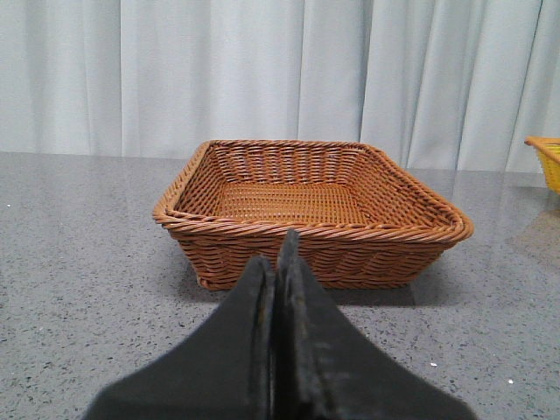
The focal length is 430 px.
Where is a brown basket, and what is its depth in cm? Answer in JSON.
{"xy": [315, 229], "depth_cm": 30.0}
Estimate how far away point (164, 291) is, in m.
0.34
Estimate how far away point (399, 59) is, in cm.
74.5
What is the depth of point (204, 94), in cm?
75.9
